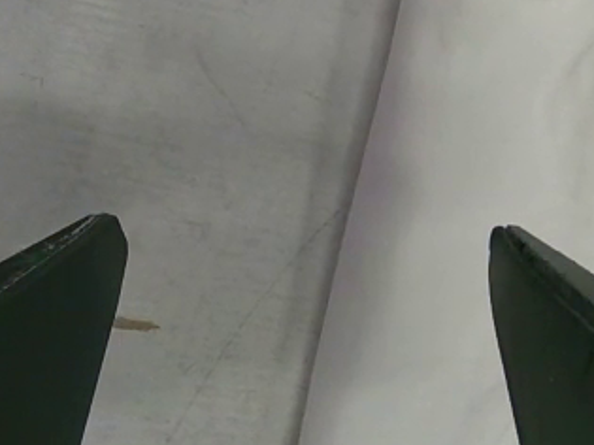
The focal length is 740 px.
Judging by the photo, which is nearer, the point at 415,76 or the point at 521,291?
the point at 521,291

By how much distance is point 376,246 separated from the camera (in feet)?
0.737

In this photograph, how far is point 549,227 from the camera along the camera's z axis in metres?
0.248

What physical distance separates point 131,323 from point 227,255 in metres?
0.031

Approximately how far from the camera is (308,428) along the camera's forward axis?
0.771 feet

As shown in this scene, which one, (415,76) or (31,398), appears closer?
(31,398)

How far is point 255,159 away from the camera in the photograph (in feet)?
0.663

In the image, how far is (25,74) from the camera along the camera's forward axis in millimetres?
174

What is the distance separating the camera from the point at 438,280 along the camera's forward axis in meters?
0.238

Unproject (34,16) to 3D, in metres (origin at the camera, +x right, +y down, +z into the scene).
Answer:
(-0.061, -0.048, 0.170)

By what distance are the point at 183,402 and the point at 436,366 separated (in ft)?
0.276

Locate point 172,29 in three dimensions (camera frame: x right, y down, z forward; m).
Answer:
(-0.031, -0.048, 0.183)

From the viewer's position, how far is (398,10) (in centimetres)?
20.3

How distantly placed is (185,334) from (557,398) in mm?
125

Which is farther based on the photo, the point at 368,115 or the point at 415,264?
the point at 415,264

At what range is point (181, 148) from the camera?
0.635 feet

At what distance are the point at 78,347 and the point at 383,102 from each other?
0.380 feet

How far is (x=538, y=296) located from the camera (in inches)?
4.48

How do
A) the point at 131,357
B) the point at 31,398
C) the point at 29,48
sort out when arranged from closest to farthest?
the point at 31,398 → the point at 29,48 → the point at 131,357

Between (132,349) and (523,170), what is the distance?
13.1 centimetres

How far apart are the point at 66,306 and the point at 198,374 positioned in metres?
0.098

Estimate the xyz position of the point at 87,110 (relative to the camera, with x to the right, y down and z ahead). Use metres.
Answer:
(-0.051, -0.028, 0.182)

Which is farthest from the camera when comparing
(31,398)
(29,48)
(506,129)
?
(506,129)
